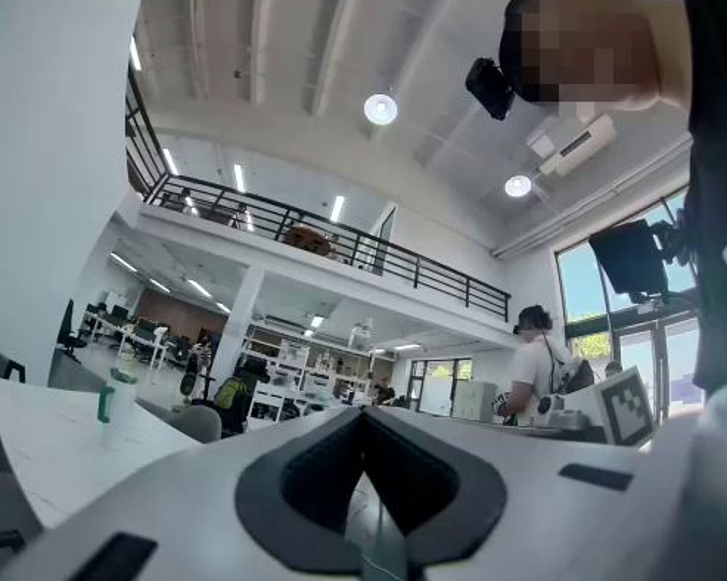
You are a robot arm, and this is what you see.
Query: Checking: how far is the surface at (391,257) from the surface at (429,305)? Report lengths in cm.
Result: around 116.6 cm
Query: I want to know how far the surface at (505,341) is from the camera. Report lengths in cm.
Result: around 398.4 cm
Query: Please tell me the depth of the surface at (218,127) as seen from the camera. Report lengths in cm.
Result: around 357.4 cm
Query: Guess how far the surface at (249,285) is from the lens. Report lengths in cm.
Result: around 292.0 cm
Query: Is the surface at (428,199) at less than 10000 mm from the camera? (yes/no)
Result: yes
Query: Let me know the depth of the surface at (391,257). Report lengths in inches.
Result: around 162.4 in
